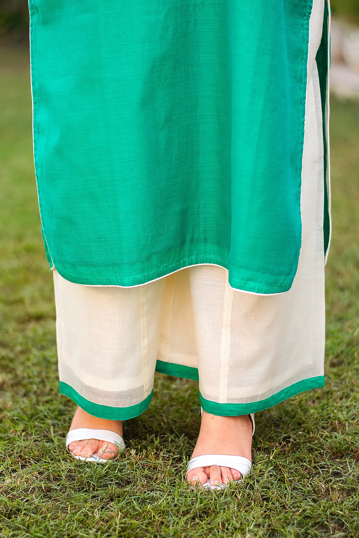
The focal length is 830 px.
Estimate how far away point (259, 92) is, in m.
1.105
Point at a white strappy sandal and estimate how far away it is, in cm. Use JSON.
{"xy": [221, 462], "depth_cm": 127.1}
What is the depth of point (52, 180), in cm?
119.5
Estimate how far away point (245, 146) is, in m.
1.117
